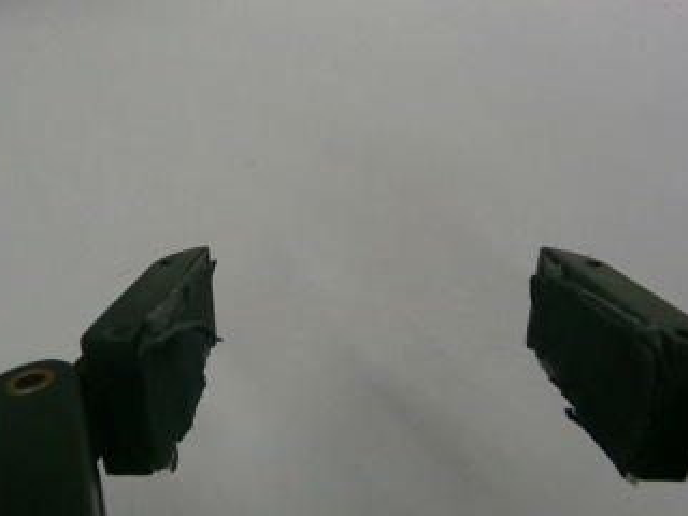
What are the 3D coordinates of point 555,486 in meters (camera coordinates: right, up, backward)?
(0.064, -0.069, -0.143)

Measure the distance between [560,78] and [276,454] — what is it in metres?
0.214

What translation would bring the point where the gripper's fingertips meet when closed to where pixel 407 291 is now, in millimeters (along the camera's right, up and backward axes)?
(18, -6, -62)

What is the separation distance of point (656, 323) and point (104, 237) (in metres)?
0.186

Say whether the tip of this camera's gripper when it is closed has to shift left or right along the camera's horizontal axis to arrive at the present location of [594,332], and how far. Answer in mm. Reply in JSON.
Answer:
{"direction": "right", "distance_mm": 36}

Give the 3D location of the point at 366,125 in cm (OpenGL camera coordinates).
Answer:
(1.0, 6.1, -21.6)

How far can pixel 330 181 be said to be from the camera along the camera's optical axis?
20.0 cm

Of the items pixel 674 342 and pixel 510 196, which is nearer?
pixel 674 342

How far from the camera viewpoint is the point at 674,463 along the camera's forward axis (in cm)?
7.0

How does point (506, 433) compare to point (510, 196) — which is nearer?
point (506, 433)

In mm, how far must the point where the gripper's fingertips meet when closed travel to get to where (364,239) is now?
74

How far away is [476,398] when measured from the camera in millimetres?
156

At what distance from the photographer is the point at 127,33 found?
0.826ft

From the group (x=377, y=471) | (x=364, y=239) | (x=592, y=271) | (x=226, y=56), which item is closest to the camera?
(x=592, y=271)

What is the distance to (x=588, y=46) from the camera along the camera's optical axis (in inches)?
9.56

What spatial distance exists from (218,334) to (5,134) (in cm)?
15.2

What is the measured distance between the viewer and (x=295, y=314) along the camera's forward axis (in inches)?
6.69

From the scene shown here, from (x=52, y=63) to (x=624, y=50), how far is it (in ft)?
0.972

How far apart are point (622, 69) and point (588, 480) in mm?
194

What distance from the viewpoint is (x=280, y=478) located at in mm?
143

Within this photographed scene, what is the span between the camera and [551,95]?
0.225 m

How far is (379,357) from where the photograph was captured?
0.162m

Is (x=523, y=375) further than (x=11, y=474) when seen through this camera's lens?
Yes

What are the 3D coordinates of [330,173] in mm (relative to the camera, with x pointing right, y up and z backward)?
(-6, 37, -202)

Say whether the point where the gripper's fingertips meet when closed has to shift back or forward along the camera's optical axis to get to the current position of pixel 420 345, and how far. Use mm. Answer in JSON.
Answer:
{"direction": "forward", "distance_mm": 52}

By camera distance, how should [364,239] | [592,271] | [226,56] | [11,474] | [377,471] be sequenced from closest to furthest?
1. [11,474]
2. [592,271]
3. [377,471]
4. [364,239]
5. [226,56]

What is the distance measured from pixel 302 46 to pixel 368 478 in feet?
0.681
